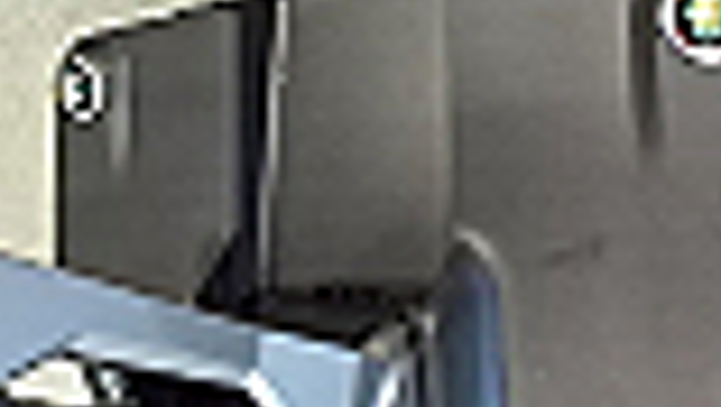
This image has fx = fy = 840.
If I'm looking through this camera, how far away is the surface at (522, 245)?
50.7 centimetres.

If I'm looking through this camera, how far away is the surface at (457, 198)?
53.3 centimetres.

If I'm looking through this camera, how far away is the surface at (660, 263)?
46.3 centimetres.

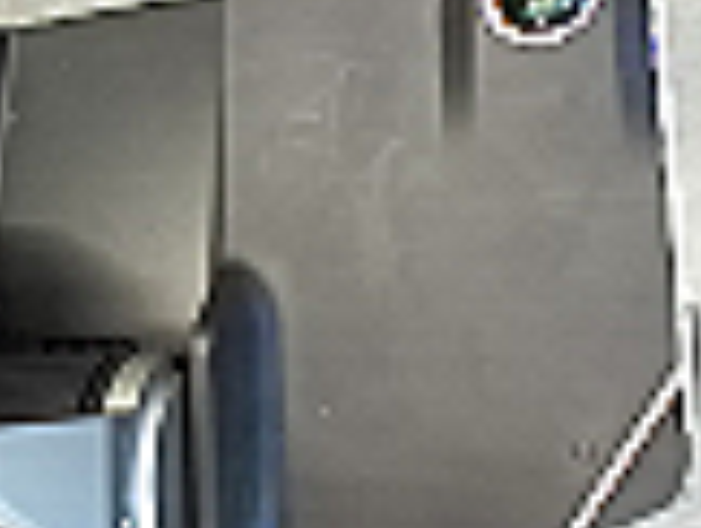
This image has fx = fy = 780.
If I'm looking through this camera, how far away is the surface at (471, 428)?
38.9 centimetres.

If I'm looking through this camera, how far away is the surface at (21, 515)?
27.6 centimetres.

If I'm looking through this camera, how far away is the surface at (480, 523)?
38.0 centimetres.

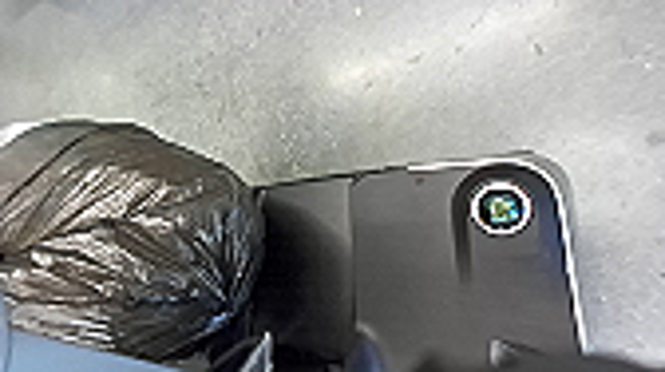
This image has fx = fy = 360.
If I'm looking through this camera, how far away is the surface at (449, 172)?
39.1 centimetres.

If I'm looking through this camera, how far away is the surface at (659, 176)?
51.8 centimetres.

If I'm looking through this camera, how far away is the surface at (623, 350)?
52.8 centimetres.

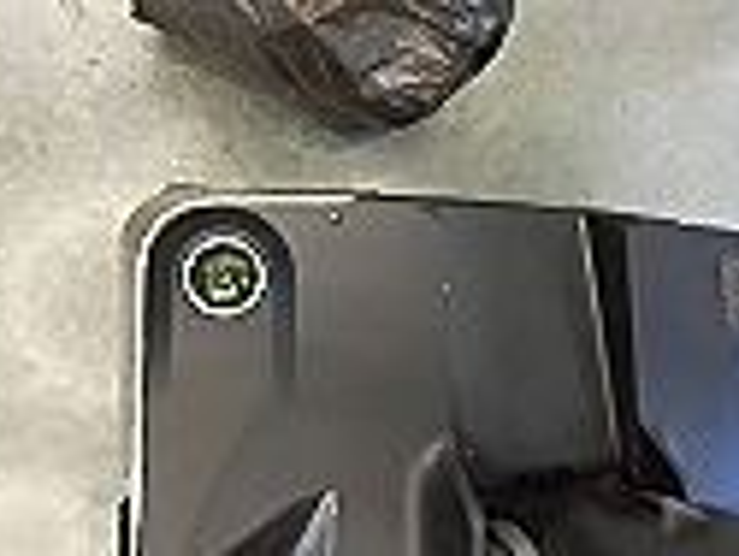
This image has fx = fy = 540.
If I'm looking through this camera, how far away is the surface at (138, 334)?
37.3 centimetres.

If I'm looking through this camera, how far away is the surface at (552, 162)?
80.3 centimetres.

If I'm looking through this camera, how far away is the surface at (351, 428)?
41.1 centimetres.

